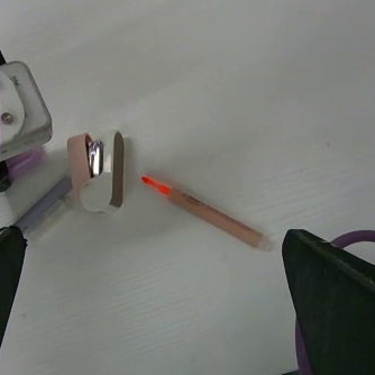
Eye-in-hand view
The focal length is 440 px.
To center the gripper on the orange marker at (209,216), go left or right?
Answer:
right
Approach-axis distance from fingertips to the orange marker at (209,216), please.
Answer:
0.110 metres
